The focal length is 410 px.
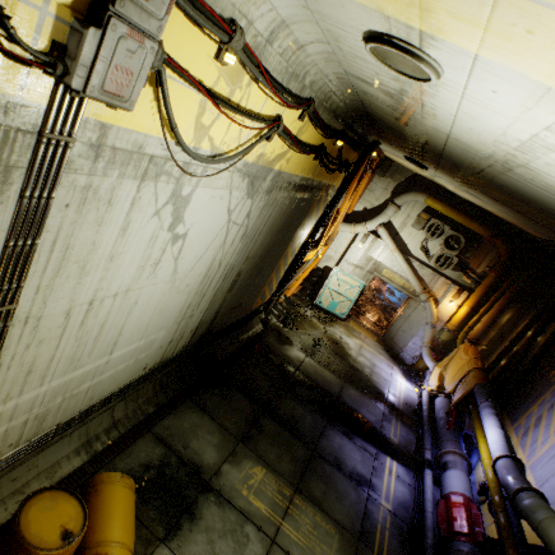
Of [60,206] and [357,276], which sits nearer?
[60,206]

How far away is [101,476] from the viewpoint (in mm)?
5648

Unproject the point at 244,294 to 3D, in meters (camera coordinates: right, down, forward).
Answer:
(-0.92, 0.44, 10.78)

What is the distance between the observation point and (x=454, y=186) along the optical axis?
14830 mm

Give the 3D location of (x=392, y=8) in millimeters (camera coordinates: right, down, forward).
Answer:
(866, -2069, 3240)

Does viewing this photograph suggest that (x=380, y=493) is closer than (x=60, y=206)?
No

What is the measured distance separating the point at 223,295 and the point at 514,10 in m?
7.49

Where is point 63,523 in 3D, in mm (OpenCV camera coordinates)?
(-2454, 2811, 4440)

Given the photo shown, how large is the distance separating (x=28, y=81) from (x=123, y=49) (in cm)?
68

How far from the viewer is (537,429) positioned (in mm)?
11586

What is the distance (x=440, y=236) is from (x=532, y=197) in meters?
9.59

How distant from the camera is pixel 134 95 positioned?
10.2ft

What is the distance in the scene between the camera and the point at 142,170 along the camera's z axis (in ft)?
13.3

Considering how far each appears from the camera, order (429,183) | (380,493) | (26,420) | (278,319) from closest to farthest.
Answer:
(26,420), (380,493), (278,319), (429,183)

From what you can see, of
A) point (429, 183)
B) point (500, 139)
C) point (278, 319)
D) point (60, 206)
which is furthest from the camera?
point (429, 183)

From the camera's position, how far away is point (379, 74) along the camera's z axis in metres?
5.38

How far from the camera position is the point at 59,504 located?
15.1 feet

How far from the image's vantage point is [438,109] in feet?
18.1

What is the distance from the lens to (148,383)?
826 centimetres

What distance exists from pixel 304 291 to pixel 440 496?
10609 millimetres

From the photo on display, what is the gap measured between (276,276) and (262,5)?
9246 millimetres

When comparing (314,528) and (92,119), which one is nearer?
(92,119)

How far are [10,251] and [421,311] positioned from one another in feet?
58.8
